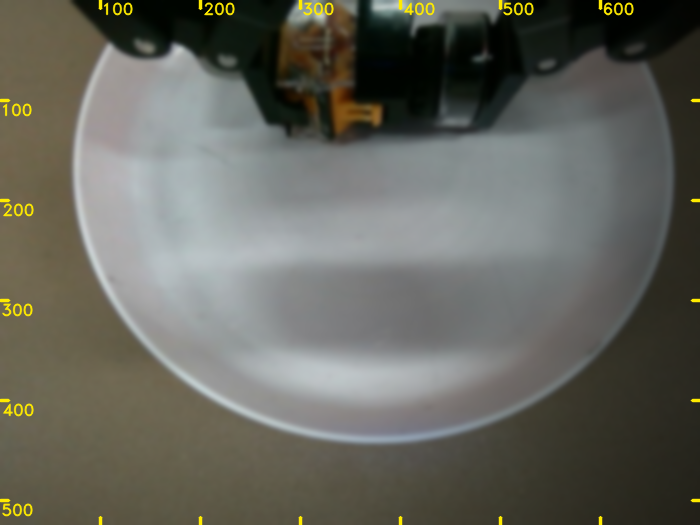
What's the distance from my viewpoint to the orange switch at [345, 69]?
126 millimetres
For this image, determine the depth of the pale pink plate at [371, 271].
139 millimetres
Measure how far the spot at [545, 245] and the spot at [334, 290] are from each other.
71 millimetres
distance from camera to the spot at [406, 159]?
149 millimetres
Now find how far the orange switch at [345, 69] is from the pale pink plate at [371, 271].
63 millimetres
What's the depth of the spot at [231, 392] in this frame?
114 millimetres
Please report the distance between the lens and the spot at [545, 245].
140 millimetres
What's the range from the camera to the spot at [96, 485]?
124 millimetres
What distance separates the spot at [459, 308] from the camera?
135 millimetres
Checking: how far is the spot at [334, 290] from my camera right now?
137 millimetres
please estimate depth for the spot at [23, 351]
134 millimetres
